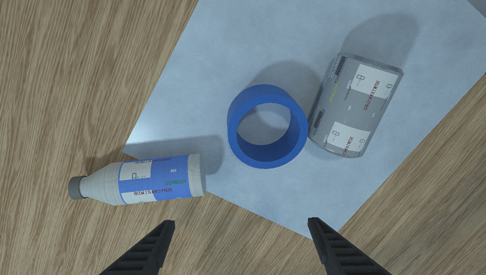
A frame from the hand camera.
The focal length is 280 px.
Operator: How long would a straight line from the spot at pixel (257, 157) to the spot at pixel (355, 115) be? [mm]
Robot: 125 mm.
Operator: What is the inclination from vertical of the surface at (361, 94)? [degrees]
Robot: 69 deg.
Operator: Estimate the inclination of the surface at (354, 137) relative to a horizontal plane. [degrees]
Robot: 1 deg.
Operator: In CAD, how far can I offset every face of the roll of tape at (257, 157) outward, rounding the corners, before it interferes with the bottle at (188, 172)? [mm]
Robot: 44 mm.
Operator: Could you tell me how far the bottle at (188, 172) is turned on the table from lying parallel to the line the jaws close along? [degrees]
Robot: 4 deg.
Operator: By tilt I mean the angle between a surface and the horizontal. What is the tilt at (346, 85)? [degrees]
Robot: 50 deg.
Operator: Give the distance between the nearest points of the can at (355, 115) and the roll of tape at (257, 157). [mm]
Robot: 4 mm.
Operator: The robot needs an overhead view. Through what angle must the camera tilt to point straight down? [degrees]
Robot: 24 deg.
